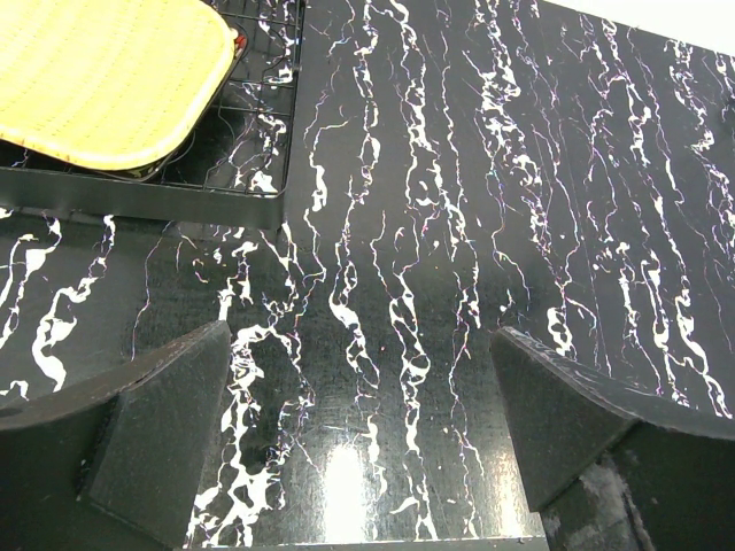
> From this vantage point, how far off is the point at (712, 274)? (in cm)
The point at (712, 274) sits about 53.2 cm away.
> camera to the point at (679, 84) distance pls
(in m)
The camera is 0.675 m from the point at (679, 84).
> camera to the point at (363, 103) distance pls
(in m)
That's 0.489 m.
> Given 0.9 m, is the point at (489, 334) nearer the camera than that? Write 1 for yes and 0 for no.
1
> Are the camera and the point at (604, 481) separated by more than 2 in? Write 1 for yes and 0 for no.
1
